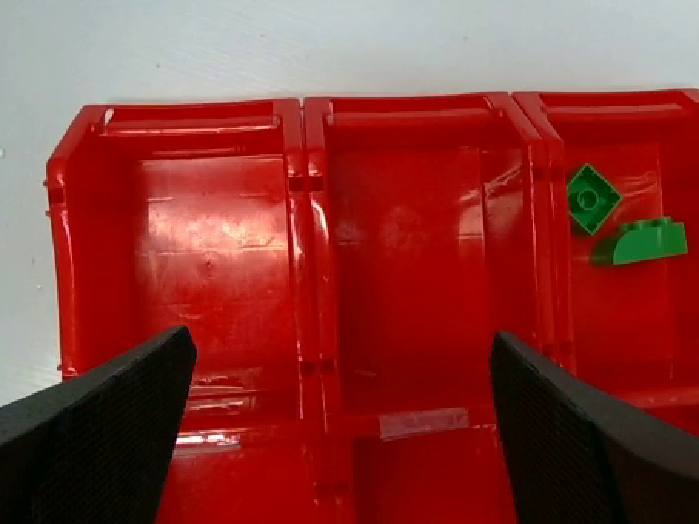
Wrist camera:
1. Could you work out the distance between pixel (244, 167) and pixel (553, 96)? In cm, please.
18.9 cm
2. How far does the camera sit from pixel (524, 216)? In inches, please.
12.3 in
